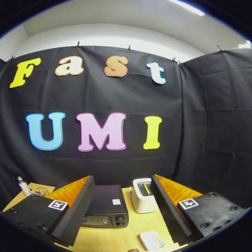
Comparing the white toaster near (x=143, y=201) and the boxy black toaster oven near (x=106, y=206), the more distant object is the white toaster.
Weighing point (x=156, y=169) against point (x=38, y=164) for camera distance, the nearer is point (x=38, y=164).
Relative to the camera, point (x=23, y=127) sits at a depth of 61 centimeters.
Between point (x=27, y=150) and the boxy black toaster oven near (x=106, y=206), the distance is 76 centimeters.
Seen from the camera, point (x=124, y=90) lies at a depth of 85 centimeters.
